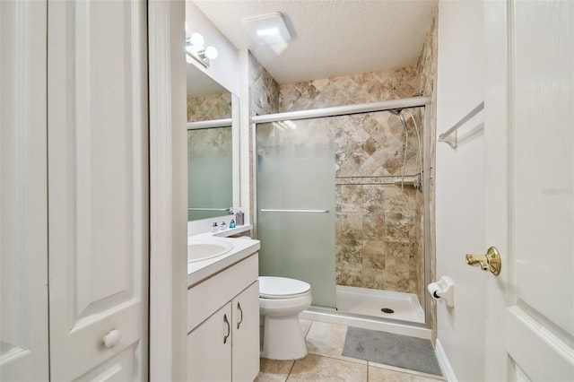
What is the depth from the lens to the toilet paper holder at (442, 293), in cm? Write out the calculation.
Edge pixels: (448, 276), (448, 306)
Real size across the view ≈ 18.7 cm
Apparent size = 306 - 276 = 30 px
Focal length ≈ 240 px
Distance = focal length × real size / apparent size = 240 × 18.7 / 30 = 149.6 cm
